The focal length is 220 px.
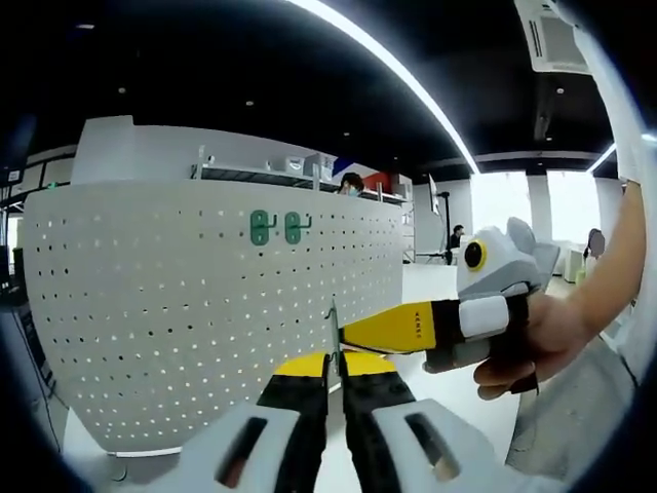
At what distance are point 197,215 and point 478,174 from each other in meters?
6.045

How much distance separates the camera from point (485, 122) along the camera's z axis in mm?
2561

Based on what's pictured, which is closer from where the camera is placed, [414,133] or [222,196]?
[222,196]

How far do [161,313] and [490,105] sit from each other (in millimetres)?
3977

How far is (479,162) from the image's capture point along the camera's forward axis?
160.32 inches

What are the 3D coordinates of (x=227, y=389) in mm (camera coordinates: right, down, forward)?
(-141, 189, 227)

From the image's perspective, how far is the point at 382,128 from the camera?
10.453ft

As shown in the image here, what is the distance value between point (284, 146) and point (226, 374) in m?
3.390

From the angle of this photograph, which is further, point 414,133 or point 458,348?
point 414,133

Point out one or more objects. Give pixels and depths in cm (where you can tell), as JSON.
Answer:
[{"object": "pegboard", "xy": [205, 308], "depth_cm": 21.6}, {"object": "thin green hook", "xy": [335, 331]}]

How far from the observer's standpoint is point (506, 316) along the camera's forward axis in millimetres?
89

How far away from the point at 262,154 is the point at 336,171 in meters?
1.490

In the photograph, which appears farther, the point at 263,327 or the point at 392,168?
the point at 392,168

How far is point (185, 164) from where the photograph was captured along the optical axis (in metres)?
2.059

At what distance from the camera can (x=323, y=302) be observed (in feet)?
1.132

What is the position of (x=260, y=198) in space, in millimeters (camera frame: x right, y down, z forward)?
(-91, -67, 262)

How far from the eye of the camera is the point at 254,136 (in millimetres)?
2681

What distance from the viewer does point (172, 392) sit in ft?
0.566
